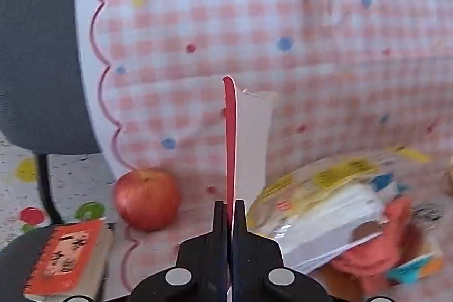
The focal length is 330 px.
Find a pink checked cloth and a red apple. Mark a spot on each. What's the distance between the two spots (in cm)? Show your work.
Pink checked cloth: at (362, 31), depth: about 36.5 cm
Red apple: at (148, 198), depth: about 34.6 cm
Difference across the image: about 32.1 cm
Depth difference = 36.5 - 34.6 = 1.9 cm
Total distance = sqrt(difference across the image^2 + depth difference^2) = sqrt(32.1^2 + 1.9^2) = 32.2 cm
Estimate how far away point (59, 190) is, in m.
0.495
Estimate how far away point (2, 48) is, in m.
0.309
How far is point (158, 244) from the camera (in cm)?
34.2
